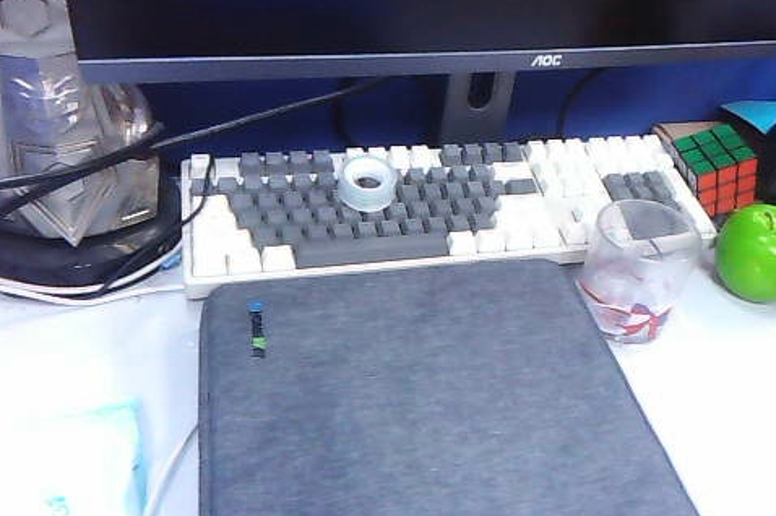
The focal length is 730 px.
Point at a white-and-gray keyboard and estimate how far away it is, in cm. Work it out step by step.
Pixel: (471, 202)
Edges: (186, 228), (682, 181)
Span in pixels = √((682 − 186)² + (228 − 181)²) = 498 px
True span ≈ 42.5 cm
Distance from the camera = focal length × true span ÷ span in pixels = 730 × 42.5 ÷ 498 = 62.3 cm
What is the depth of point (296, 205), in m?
0.574
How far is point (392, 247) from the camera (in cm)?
56.0
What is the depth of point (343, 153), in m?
0.633
